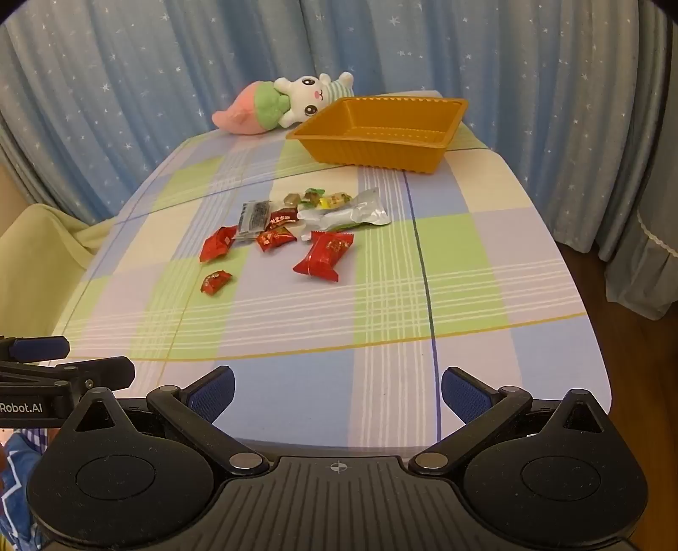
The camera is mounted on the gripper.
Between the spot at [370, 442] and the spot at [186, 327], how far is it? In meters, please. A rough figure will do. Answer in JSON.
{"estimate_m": 0.25}
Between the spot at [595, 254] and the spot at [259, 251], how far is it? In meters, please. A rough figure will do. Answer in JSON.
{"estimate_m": 1.55}
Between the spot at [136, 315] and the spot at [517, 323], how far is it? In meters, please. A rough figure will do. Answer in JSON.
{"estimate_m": 0.48}
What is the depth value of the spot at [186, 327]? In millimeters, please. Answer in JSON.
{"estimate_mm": 354}
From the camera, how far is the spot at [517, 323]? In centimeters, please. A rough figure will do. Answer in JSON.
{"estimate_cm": 27}
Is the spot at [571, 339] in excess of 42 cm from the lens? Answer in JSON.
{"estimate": false}
